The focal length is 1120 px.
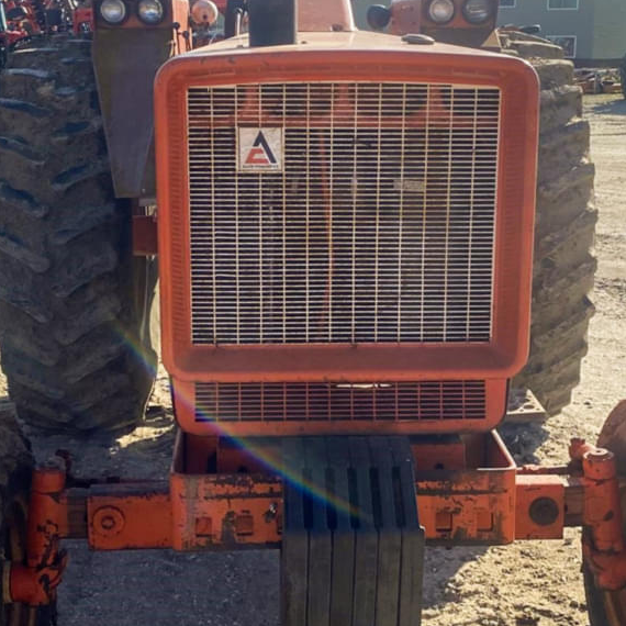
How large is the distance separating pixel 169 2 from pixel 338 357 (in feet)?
6.74

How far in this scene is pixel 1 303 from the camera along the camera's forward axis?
169 inches

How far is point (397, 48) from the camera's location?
2775 mm

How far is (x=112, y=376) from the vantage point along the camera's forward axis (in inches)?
174

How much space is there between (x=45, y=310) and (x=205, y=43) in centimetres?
184

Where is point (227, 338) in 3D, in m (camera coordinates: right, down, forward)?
(-0.22, 0.07, 2.88)

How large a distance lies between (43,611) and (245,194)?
1376 millimetres

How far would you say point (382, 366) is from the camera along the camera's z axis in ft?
9.42

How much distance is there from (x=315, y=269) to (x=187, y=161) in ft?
1.37

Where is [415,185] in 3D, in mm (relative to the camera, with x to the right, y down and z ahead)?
(255, -318, 2773)

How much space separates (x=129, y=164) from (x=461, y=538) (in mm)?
2022

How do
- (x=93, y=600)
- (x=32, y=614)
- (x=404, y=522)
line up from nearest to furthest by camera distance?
1. (x=404, y=522)
2. (x=32, y=614)
3. (x=93, y=600)

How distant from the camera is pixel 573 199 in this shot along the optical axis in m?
4.70

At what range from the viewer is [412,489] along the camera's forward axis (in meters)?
2.73

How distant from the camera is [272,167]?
2.73m

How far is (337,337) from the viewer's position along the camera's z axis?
2886 millimetres

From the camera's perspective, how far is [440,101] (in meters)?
2.73

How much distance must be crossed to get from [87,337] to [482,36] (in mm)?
2122

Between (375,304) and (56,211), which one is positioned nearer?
(375,304)

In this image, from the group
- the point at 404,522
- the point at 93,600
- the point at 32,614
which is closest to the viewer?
the point at 404,522

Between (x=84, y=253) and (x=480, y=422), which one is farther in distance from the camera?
(x=84, y=253)

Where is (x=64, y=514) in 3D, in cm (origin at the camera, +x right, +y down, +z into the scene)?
(-67, 54, 301)

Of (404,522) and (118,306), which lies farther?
(118,306)
